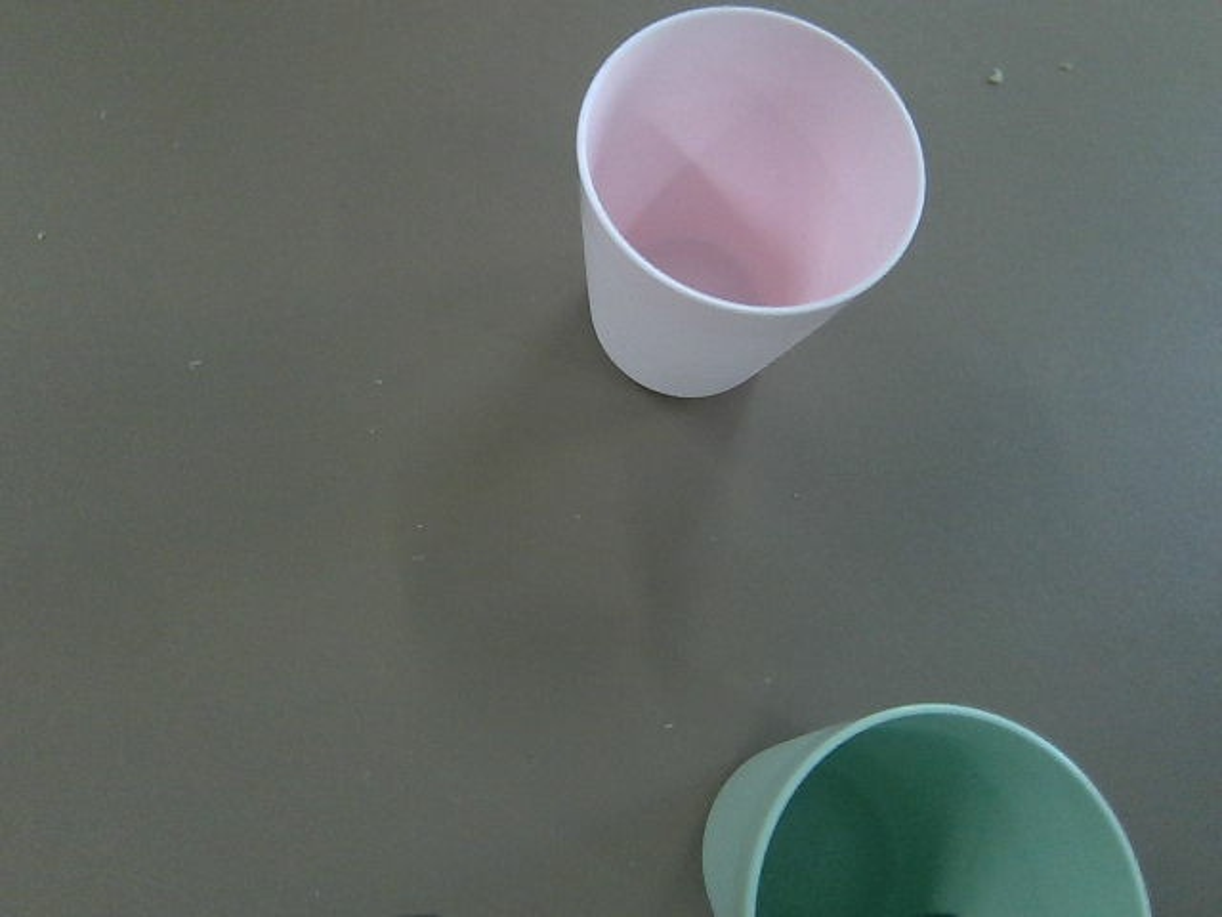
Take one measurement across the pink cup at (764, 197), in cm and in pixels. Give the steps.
Actual size: about 7.5 cm
Opposite edges: (583, 211), (922, 185)
Size in the image = sqrt((922 - 583)^2 + (211 - 185)^2) = 340 px
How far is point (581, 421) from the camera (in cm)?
25.7
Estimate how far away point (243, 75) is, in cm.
27.4
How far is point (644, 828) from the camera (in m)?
0.229
